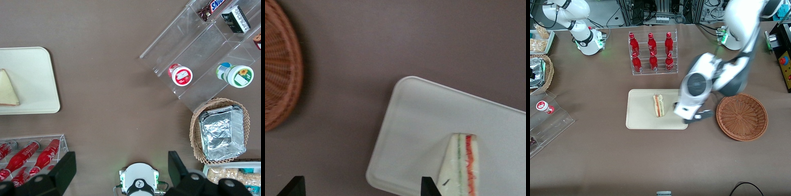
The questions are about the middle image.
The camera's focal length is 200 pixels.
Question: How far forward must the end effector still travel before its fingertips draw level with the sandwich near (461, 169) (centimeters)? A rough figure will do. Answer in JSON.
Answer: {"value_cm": 20}

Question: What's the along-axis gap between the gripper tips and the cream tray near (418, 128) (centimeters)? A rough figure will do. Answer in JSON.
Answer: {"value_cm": 24}

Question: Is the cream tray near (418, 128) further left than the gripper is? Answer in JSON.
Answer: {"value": false}

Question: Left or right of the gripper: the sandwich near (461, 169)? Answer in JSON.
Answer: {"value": "right"}

